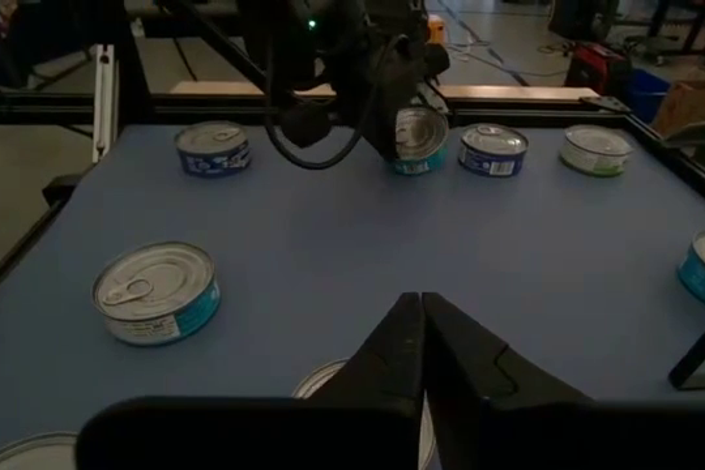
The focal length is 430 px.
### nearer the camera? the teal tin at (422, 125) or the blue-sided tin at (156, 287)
the blue-sided tin

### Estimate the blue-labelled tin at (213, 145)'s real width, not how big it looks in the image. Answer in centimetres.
7.6 centimetres

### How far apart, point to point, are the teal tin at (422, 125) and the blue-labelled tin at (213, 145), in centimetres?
24.8 centimetres

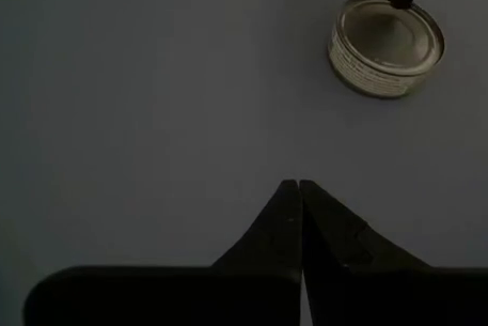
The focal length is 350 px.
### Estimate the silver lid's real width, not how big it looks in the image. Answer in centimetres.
8.2 centimetres

